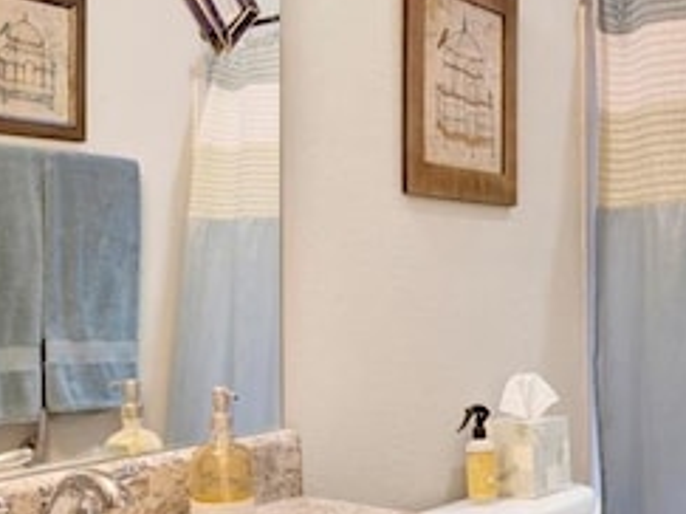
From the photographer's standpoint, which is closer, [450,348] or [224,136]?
[224,136]

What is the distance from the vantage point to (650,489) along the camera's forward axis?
2.07m

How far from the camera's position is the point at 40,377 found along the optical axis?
120cm

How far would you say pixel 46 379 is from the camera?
1211 millimetres

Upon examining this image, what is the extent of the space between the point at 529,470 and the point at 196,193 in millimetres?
826

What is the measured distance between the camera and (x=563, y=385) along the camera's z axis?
2.10 meters

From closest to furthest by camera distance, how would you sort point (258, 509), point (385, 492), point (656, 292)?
point (258, 509) < point (385, 492) < point (656, 292)

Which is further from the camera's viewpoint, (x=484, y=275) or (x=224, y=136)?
(x=484, y=275)

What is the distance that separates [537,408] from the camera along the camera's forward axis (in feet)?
5.71

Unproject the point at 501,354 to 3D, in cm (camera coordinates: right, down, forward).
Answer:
(34, 21, 190)

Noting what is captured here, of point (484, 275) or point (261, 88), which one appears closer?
point (261, 88)

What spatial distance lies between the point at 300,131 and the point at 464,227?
457 mm

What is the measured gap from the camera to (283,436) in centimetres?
143

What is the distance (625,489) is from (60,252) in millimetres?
1485

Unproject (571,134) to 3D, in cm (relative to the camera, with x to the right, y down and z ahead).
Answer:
(56, -30, 217)

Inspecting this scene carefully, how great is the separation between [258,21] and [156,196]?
32 centimetres

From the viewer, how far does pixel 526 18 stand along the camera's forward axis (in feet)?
6.61

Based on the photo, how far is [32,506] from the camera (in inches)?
44.7

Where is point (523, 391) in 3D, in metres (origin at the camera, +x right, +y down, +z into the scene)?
(0.36, 0.27, 1.76)

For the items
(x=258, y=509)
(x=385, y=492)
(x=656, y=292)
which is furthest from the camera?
(x=656, y=292)

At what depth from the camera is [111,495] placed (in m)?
1.13

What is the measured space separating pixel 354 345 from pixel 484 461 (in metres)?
0.36

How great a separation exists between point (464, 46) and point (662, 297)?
0.78 metres
